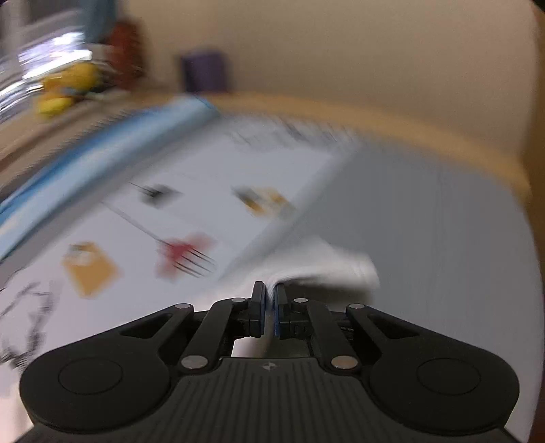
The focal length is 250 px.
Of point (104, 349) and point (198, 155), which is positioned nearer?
point (104, 349)

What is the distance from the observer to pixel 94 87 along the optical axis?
88.1cm

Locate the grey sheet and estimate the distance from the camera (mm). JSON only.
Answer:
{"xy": [426, 256], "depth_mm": 246}

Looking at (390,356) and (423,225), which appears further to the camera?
(423,225)

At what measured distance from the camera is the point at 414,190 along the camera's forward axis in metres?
0.343

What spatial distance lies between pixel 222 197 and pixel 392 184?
25.9 centimetres

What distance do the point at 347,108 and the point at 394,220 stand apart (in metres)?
0.385

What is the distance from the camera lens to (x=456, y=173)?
15.12 inches

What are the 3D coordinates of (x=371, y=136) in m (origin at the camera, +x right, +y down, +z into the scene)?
(0.225, -0.204, 0.509)

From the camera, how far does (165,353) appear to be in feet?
0.205

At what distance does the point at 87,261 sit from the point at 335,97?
0.884 meters

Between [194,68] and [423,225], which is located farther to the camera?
[194,68]

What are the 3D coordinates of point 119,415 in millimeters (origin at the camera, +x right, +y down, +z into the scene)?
(-30, 37, 34)

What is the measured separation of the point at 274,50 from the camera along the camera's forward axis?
0.816 m

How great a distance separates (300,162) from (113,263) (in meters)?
0.332

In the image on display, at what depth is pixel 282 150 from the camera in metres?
0.473

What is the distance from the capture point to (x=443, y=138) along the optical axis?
1.430ft

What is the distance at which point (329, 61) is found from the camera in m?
0.737
